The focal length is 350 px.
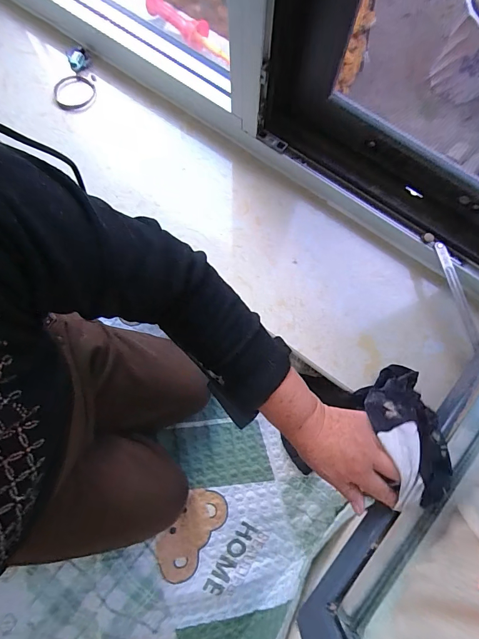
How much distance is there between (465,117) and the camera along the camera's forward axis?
5.423ft

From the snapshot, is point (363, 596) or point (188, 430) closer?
point (363, 596)

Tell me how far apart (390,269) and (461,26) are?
1617mm

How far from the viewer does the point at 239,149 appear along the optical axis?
60.8cm

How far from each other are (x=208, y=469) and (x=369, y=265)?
453 mm

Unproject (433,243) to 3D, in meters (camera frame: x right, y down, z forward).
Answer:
(0.288, -0.113, 0.526)

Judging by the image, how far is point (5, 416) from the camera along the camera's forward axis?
0.232 metres

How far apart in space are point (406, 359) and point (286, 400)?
0.248m

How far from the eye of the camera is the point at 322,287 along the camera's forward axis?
0.555 meters

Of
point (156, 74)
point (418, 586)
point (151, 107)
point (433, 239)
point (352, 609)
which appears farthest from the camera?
point (151, 107)

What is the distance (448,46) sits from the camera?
1555mm

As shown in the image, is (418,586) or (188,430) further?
(188,430)

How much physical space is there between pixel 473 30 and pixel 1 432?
208.6 centimetres

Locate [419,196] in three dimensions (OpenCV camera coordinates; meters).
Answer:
(0.276, -0.190, 0.543)

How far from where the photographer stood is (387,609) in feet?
1.222

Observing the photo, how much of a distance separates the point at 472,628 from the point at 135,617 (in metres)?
0.525

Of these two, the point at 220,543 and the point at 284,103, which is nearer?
the point at 284,103

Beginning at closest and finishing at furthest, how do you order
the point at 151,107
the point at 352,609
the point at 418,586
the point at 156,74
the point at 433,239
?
the point at 418,586 → the point at 352,609 → the point at 433,239 → the point at 156,74 → the point at 151,107

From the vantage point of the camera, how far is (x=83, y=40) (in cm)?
60.7

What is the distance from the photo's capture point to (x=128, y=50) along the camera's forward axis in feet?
1.867

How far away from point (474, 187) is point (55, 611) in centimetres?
92.6

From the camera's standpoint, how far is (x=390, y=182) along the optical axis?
552 mm

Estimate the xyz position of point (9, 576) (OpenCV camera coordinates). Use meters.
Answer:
(-0.400, 0.448, 0.616)
